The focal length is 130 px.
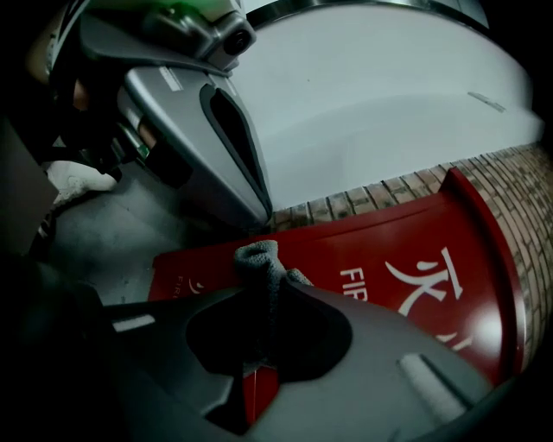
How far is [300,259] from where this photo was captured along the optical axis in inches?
4.58

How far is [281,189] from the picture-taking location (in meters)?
0.373

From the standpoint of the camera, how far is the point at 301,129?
0.345m

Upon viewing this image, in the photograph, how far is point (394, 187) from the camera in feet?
0.937

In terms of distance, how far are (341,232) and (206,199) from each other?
11.0 cm

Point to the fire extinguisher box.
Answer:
(416, 258)

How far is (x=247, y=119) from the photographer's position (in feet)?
0.265

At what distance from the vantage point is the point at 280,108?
326mm

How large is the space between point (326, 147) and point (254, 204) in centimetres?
28.6

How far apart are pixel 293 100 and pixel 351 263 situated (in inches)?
17.14

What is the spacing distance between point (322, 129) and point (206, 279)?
1.384 ft

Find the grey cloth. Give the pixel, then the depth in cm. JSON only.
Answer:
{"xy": [257, 258], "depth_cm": 10.6}

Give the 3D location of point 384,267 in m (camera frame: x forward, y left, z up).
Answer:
(0.079, -0.084, -0.038)

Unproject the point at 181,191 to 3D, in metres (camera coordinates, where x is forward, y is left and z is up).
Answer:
(0.052, 0.044, 0.012)

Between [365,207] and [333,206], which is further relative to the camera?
[333,206]

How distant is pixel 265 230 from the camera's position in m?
0.424

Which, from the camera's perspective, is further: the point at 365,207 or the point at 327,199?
the point at 327,199

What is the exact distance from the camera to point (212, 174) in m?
0.048
